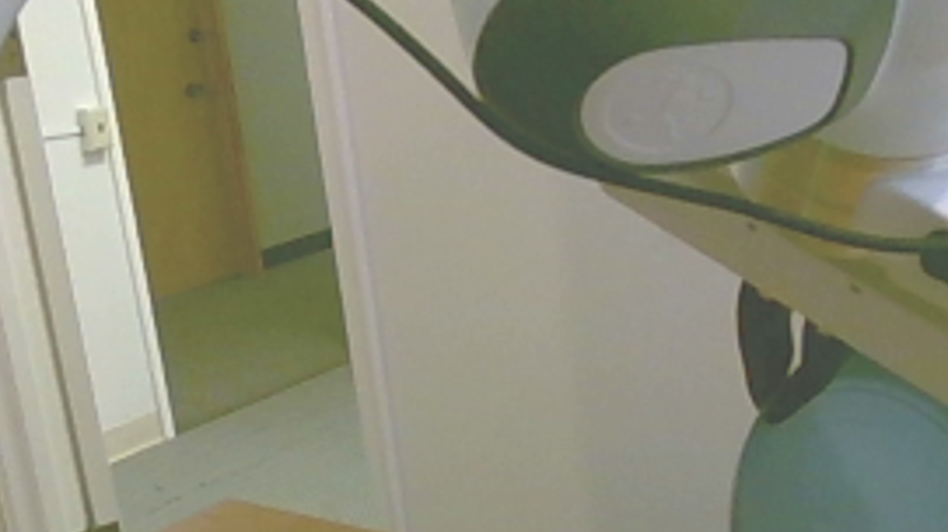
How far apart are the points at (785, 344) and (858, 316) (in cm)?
7.1
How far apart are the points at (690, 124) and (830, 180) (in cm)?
8.3
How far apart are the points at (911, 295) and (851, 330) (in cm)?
3.6
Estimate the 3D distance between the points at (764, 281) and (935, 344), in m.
0.072
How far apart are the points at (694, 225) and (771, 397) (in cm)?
11.2
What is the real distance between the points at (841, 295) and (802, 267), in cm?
1.7
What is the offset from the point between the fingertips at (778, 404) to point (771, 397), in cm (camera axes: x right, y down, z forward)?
-0.5, -0.3, -0.8
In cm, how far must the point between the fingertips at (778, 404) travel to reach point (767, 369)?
4.0
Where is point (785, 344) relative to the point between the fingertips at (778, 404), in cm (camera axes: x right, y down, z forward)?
-0.8, -2.7, -4.4
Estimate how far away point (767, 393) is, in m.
0.601
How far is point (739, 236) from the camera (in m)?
0.522
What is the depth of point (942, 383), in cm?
49.7
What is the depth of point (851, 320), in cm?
50.9
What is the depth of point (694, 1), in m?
0.335
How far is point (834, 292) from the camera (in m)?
0.505
